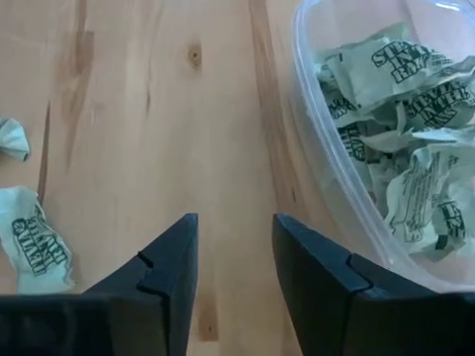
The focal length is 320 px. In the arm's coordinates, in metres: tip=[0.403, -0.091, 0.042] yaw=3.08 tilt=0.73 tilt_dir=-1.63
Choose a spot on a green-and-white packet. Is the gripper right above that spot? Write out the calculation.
Green-and-white packet: pixel (34, 246)
Spot straight below the gripper: (233, 252)
Offset right in the image: about -0.091 m
Offset up in the image: about 0.000 m
Image right, in the arm's axes = (cos(yaw), sin(yaw)) = (cos(3.08), sin(3.08)) = (-0.998, 0.062)
Image up, in the arm's axes = (-sin(yaw), cos(yaw)) = (-0.062, -0.998)
Move = offset right * image right + offset up * image up = -0.091 * (-0.998, 0.062) + 0.000 * (-0.062, -0.998) = (0.091, -0.006) m
Goal = tip + move = (0.403, -0.091) + (0.091, -0.006) = (0.494, -0.097) m
Distance to move = sqrt(0.091^2 + (-0.006)^2) = 0.091 m
Lined up (within 0.02 m)? 0.091 >= 0.02, so no
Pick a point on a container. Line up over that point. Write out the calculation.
Container: pixel (454, 26)
Spot straight below the gripper: (233, 252)
Offset right in the image: about 0.147 m
Offset up in the image: about 0.145 m
Image right, in the arm's axes = (cos(yaw), sin(yaw)) = (cos(3.08), sin(3.08)) = (-0.998, 0.062)
Image up, in the arm's axes = (-sin(yaw), cos(yaw)) = (-0.062, -0.998)
Move = offset right * image right + offset up * image up = 0.147 * (-0.998, 0.062) + 0.145 * (-0.062, -0.998) = (-0.156, -0.136) m
Goal = tip + move = (0.403, -0.091) + (-0.156, -0.136) = (0.247, -0.227) m
Distance to move = sqrt((-0.156)^2 + (-0.136)^2) = 0.207 m
Already lined up (within 0.02 m)? 0.207 >= 0.02, so no
